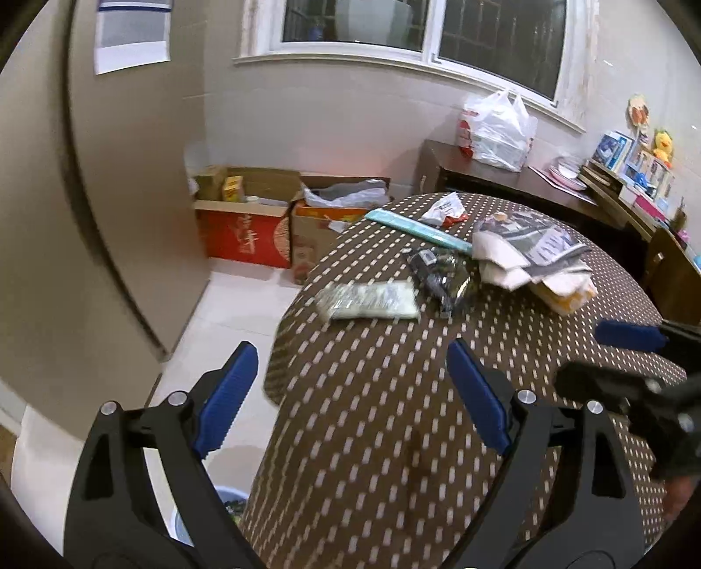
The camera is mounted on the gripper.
1. The table located at (394, 415) or the papers located at (530, 249), farther from camera? Answer in a sentence.
From the camera's viewpoint, the farther of the table located at (394, 415) and the papers located at (530, 249) is the papers.
2. Judging from the image, how far is the spot at pixel (239, 264) from the table located at (394, 415)? Answer in a sentence.
The estimated distance from the table located at (394, 415) to the spot at pixel (239, 264) is 1253 millimeters.
3. Order the wrappers located at (370, 301) and the spot at pixel (396, 462) by distance to the camera: which is closest? Answer in a sentence.
Of the wrappers located at (370, 301) and the spot at pixel (396, 462), the one in front from the camera's view is the spot at pixel (396, 462).
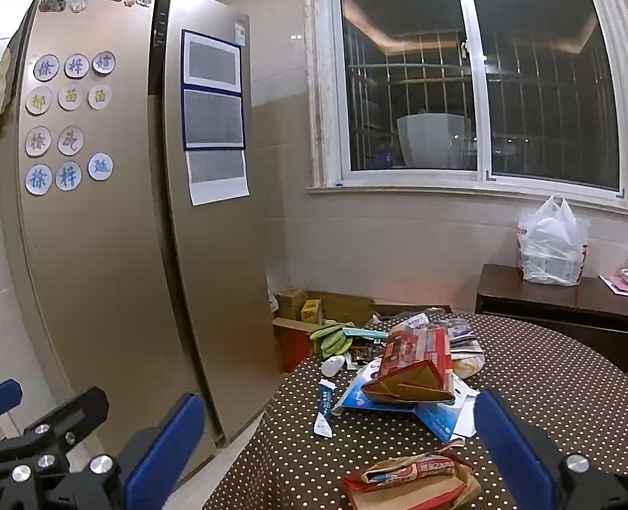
4. The spot at pixel (578, 122) or the dark sideboard located at (575, 295), farther from camera? Answer in a sentence.
From the camera's viewpoint, the farther of the spot at pixel (578, 122) and the dark sideboard located at (575, 295) is the spot at pixel (578, 122).
5. Judging from the image, how far is the red carton located at (415, 365) from the white plastic bag located at (549, 242)? Answer in a sentence.
The estimated distance from the white plastic bag located at (549, 242) to the red carton located at (415, 365) is 975 millimeters.
6. Order the red carton located at (415, 365) and the white plastic bag located at (549, 242) by distance to the camera: which is closest? Answer in a sentence.
Of the red carton located at (415, 365) and the white plastic bag located at (549, 242), the one in front from the camera's view is the red carton.
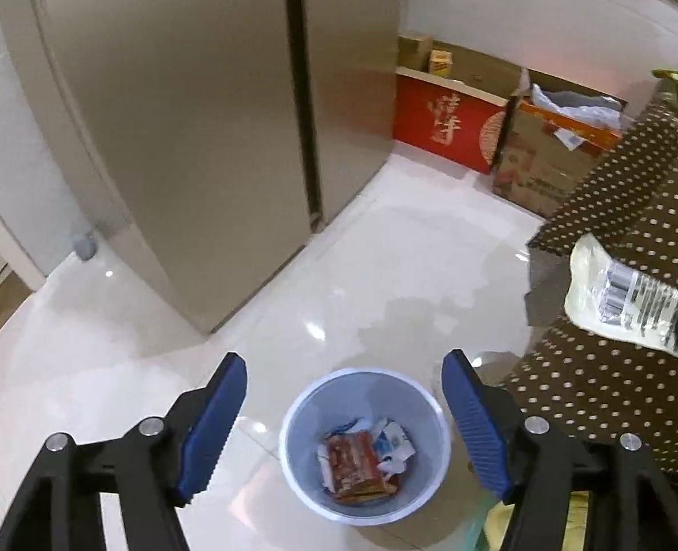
7. The spot at pixel (324, 130) or the pale blue bin located at (365, 445), farther from camera? Answer in a sentence.
From the camera's viewpoint, the farther of the spot at pixel (324, 130) and the pale blue bin located at (365, 445) is the spot at pixel (324, 130).
8. Judging from the image, how far is the spot at pixel (84, 199) from the pale blue bin located at (365, 445)? Answer in a sentence.
The estimated distance from the pale blue bin located at (365, 445) to the spot at pixel (84, 199) is 954 millimeters.
9. Order the spot at pixel (108, 454) and the spot at pixel (84, 199) by distance to the camera: which is closest? Answer in a sentence.
Of the spot at pixel (108, 454) and the spot at pixel (84, 199), the one in front from the camera's view is the spot at pixel (108, 454).
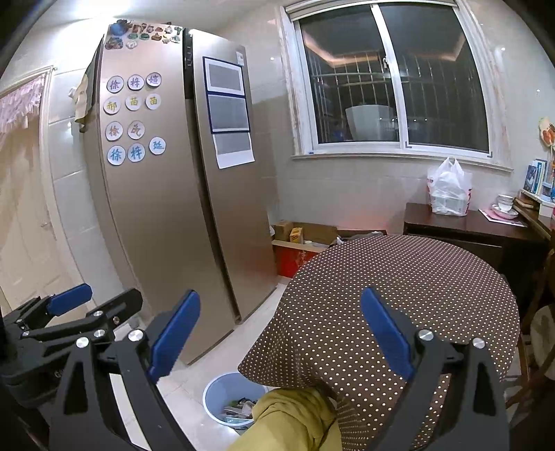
10. The brown polka-dot cloth located at (399, 295) or the dark sideboard located at (461, 229), farther from camera? Answer in a sentence.
From the camera's viewpoint, the farther of the brown polka-dot cloth located at (399, 295) and the dark sideboard located at (461, 229) is the dark sideboard.
11. Judging from the image, how far is the spot at pixel (334, 312) from the white plastic bag located at (447, 191)? Answer in a sentence.
The estimated distance from the white plastic bag located at (447, 191) to the spot at pixel (334, 312) is 1019 millimeters.
